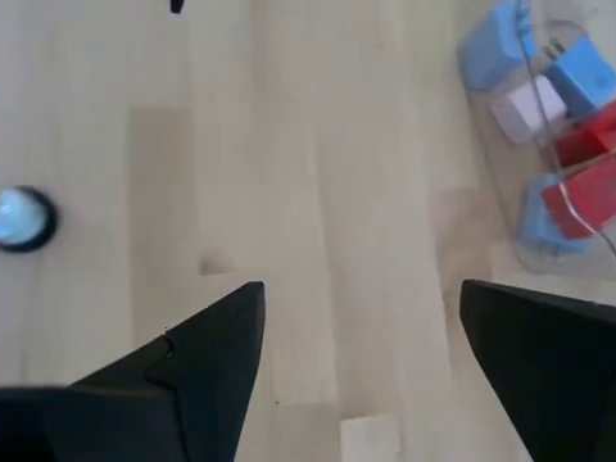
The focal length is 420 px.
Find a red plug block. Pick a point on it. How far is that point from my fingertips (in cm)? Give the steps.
Where the fingertips would meet: pixel (369, 298), depth ≈ 10.9 cm
Red plug block: pixel (606, 128), depth ≈ 32.4 cm
Forward = object depth − fingertip depth = 32.4 − 10.9 = 21.5 cm
Right of the fingertips ≈ 20.7 cm
Down from the fingertips ≈ -9.6 cm
Total distance = √(forward² + right² + down²) = √(21.5² + 20.7² + (-9.6)²) = 31.4 cm
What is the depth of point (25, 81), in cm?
30.1
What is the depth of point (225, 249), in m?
0.310
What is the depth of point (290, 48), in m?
0.346
